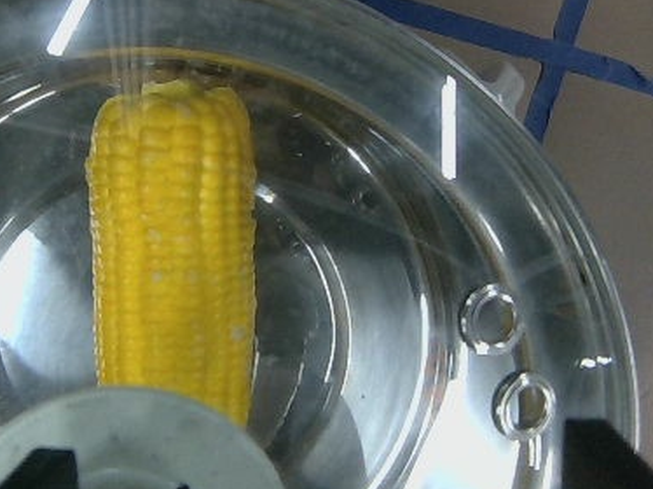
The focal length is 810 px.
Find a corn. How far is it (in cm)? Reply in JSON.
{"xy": [170, 163], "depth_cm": 22.5}
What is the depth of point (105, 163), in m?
0.232
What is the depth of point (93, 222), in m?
0.241
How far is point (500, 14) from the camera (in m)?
0.322
